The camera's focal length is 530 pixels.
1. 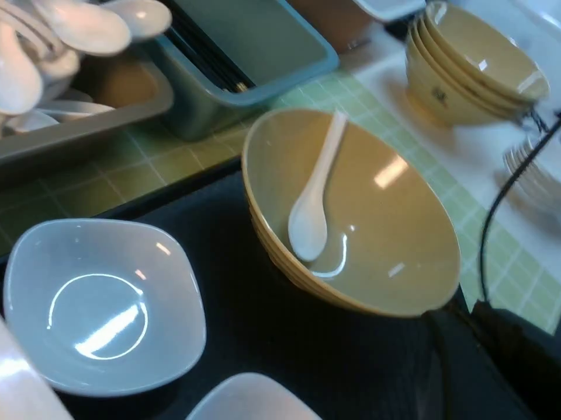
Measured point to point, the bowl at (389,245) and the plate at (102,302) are 28.1 cm apart.
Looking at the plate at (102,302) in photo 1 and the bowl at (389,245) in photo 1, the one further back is the bowl.
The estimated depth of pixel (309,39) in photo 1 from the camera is 61.8 cm.
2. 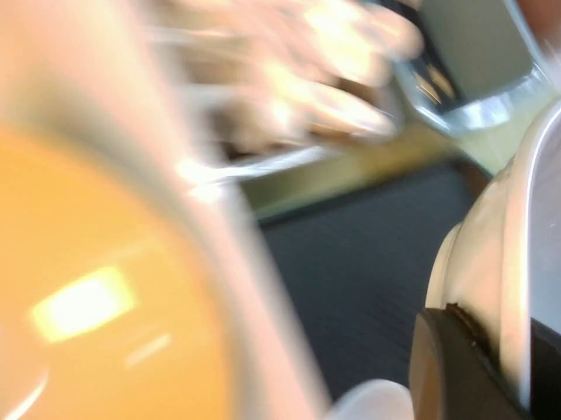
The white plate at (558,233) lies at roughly 17.2 cm from the camera.
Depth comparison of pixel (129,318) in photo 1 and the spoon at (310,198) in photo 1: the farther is the spoon at (310,198) in photo 1.
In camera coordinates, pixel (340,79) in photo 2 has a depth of 41.2 cm.
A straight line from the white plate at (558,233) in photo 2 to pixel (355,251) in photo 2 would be 30.0 cm long.
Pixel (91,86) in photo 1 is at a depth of 44.7 cm.
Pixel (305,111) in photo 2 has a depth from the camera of 38.9 cm.
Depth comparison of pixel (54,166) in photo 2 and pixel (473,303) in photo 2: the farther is pixel (54,166) in photo 2.
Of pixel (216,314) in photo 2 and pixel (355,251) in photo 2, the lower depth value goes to pixel (216,314) in photo 2.
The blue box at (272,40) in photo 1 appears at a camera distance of 63.9 cm.
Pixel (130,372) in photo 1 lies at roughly 33.3 cm from the camera.
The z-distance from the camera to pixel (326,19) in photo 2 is 39.4 cm.
